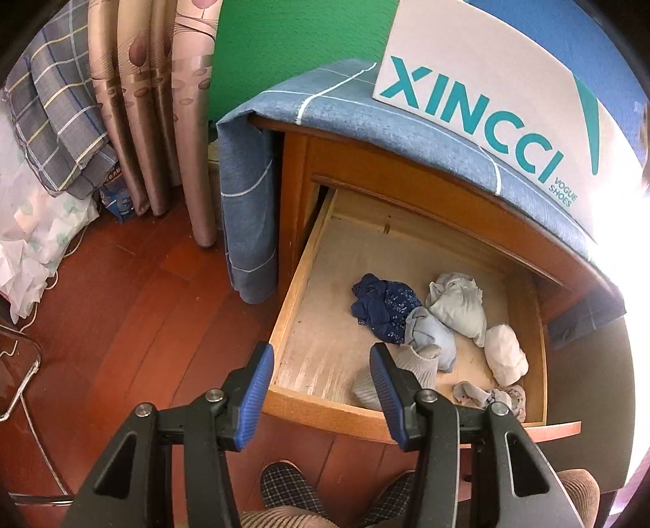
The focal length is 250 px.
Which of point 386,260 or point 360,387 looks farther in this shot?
point 386,260

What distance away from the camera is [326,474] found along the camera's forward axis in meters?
0.388

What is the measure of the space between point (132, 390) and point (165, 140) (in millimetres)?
683

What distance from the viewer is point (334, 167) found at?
20.5 centimetres

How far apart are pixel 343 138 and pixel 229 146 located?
0.077 meters

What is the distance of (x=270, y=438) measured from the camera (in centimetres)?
41.8

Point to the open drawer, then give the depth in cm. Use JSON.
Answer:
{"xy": [293, 293], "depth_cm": 23.3}

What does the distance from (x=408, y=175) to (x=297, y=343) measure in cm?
20.9

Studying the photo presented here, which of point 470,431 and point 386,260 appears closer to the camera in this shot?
point 470,431

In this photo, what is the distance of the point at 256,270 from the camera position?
1.016 ft

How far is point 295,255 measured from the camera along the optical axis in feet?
1.067

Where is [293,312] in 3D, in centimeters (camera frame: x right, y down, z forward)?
(-2.6, 3.3, 23.9)

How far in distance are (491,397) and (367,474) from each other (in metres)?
0.322

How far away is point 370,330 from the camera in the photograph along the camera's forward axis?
0.974 feet

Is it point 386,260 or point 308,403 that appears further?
point 386,260

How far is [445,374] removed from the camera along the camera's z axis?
27.8 centimetres

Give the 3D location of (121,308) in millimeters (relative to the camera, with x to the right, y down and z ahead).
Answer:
(-521, 78, 493)

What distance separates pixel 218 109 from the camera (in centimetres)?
54.8
